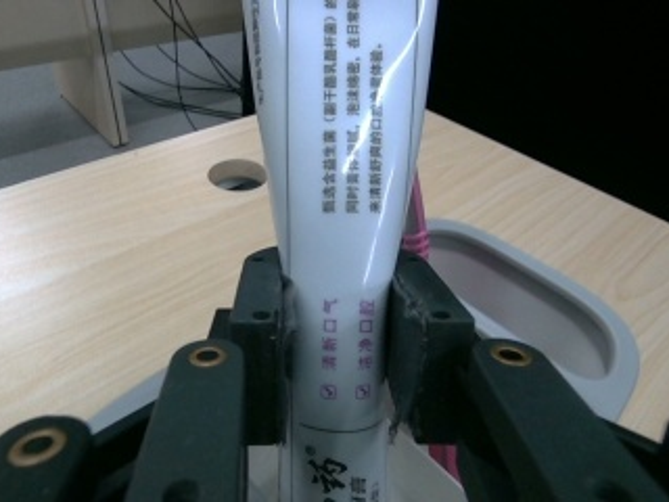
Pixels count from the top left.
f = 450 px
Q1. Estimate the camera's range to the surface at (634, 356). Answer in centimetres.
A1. 12.6 cm

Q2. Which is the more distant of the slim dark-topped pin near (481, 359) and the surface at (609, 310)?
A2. not in the image

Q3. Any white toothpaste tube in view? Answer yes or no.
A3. yes

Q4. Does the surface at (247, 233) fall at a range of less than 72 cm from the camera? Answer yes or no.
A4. yes

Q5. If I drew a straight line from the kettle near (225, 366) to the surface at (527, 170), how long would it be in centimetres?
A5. not in view

